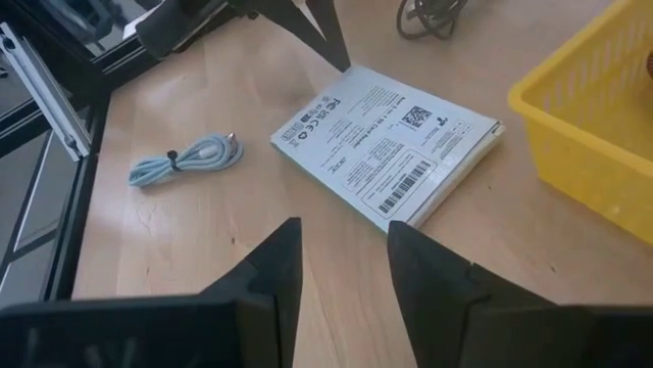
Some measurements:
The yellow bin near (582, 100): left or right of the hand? right
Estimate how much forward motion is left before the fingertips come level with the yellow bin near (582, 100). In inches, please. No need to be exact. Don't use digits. two inches
